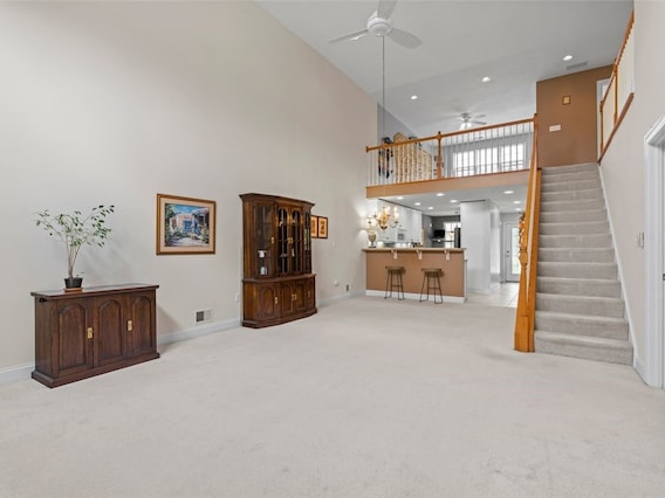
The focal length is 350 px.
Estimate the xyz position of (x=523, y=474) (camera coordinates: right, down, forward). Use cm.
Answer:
(100, 119, 190)

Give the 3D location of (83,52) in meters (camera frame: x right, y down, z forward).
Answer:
(-2.63, -2.08, 3.64)

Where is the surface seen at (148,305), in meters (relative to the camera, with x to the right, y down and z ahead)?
(-2.00, 0.61, 3.75)

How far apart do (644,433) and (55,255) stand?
4985 millimetres

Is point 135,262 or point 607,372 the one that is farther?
point 135,262

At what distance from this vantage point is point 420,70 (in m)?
8.29

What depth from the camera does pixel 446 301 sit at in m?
7.93

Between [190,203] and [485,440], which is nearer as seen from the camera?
[485,440]

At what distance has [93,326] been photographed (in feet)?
10.7

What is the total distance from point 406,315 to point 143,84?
5271mm

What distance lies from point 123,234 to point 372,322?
148 inches

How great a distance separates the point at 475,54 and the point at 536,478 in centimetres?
810

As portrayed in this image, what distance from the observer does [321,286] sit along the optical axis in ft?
24.4

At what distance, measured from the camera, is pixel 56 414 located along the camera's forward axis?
248 cm

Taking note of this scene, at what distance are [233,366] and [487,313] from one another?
4788 millimetres

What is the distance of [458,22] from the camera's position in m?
6.55

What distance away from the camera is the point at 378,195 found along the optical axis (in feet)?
29.8

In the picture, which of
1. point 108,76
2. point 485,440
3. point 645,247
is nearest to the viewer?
point 485,440

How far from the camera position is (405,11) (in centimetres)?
615

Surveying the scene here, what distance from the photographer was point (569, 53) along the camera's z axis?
7695 millimetres

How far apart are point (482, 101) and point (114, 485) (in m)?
11.3

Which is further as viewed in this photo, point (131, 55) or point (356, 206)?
point (356, 206)

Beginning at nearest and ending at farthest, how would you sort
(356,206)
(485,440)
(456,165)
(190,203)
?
(485,440) < (190,203) < (356,206) < (456,165)
